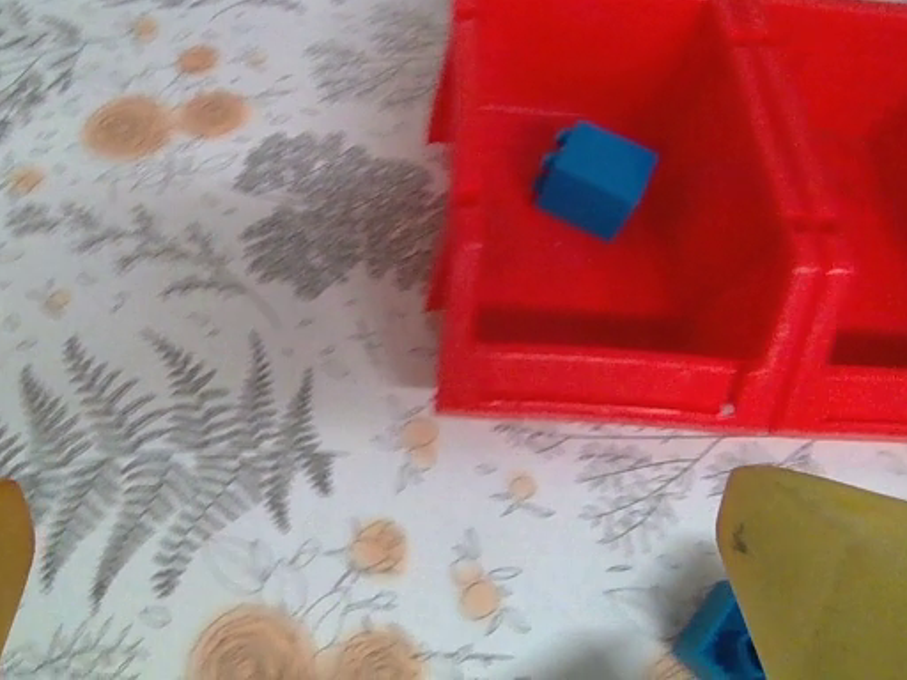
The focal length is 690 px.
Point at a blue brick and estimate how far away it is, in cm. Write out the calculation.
Location: (594, 177)
Edges: (545, 154), (640, 202)
Span in the image = √((640 − 545)² + (202 − 154)²) = 106 px
Real span ≈ 4.4 cm
Depth = focal length × real span / span in the image = 690 × 4.4 / 106 = 28.6 cm
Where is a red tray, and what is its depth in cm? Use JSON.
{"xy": [612, 362], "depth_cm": 23.7}
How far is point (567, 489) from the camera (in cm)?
25.8
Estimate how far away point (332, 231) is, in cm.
31.1
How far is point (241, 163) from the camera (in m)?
0.327
